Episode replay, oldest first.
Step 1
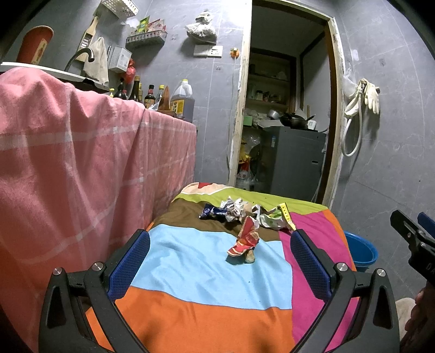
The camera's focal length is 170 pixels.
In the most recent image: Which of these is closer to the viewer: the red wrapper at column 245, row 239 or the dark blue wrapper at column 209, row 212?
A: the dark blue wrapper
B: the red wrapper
B
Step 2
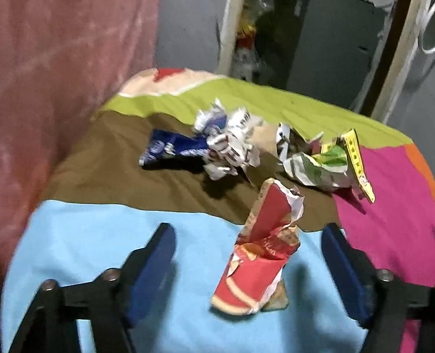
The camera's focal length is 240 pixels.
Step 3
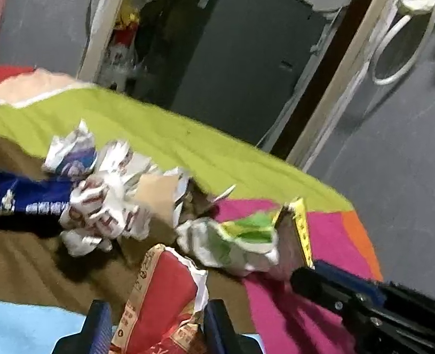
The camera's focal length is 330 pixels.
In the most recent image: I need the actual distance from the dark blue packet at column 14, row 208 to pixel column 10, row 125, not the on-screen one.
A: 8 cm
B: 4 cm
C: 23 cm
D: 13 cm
D
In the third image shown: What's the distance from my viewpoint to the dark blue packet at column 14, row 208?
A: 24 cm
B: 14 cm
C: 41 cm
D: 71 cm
B
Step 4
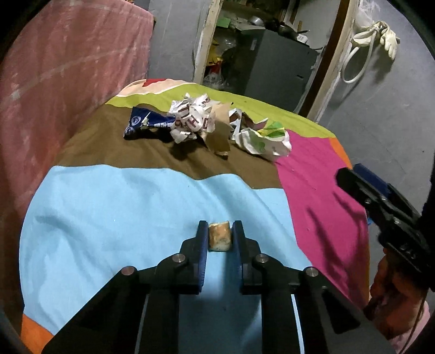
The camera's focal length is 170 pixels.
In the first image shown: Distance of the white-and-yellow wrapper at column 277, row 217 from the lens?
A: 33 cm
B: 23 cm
A
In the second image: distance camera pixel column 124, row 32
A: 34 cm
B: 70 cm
A
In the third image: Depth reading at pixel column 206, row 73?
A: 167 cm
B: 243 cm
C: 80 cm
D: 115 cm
D
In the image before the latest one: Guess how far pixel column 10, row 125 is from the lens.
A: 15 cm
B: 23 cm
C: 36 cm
B
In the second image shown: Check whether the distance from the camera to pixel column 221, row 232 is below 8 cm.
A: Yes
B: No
B
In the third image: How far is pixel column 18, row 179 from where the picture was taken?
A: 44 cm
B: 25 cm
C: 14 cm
C
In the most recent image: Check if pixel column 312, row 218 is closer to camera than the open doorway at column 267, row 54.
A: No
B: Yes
B
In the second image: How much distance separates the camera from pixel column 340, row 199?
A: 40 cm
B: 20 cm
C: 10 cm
B
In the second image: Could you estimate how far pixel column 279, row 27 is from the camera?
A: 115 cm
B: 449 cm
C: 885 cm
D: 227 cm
A
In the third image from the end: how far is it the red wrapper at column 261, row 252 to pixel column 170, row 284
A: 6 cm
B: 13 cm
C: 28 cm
A
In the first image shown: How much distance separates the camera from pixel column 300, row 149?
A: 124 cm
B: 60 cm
A
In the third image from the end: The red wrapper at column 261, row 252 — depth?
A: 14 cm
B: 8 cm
A
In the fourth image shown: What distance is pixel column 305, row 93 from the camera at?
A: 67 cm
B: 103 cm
B
